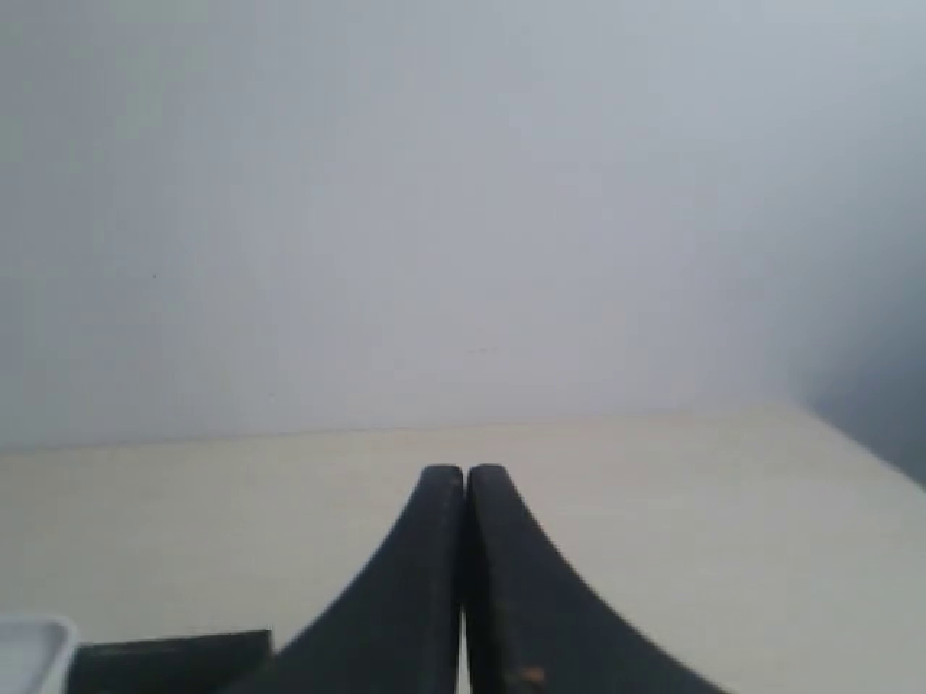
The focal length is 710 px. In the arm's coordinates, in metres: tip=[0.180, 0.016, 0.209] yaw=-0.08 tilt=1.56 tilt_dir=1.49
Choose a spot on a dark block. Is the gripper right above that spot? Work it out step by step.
Dark block: pixel (167, 661)
Spot straight below the gripper: below the image
Offset right in the image ≈ -0.146 m
Offset up in the image ≈ 0.167 m
Image right, in the arm's axes = (cos(yaw), sin(yaw)) = (cos(-0.08), sin(-0.08)) = (0.997, -0.080)
Image up, in the arm's axes = (-sin(yaw), cos(yaw)) = (0.080, 0.997)
Move = offset right * image right + offset up * image up = -0.146 * (0.997, -0.080) + 0.167 * (0.080, 0.997) = (-0.132, 0.178) m
Goal = tip + move = (0.180, 0.016) + (-0.132, 0.178) = (0.048, 0.194) m
Length of the move = sqrt((-0.132)^2 + 0.178^2) = 0.222 m
Lined up (within 0.02 m)? 0.222 >= 0.02, so no
